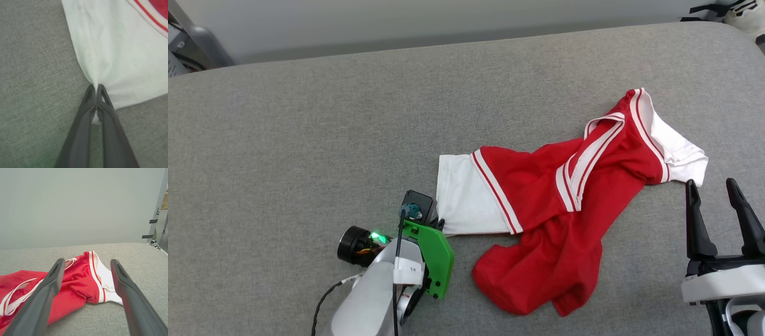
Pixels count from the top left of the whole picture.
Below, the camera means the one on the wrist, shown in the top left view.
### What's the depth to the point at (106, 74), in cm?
Approximately 9.8 cm.

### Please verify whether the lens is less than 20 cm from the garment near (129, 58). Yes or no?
Yes

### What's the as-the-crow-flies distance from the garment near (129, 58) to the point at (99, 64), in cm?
Just about 2.8 cm.

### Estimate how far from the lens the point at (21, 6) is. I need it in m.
That's 0.116 m.

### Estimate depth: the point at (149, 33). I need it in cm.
Maybe 10.5 cm.

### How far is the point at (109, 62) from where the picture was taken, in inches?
That's 3.9 in.

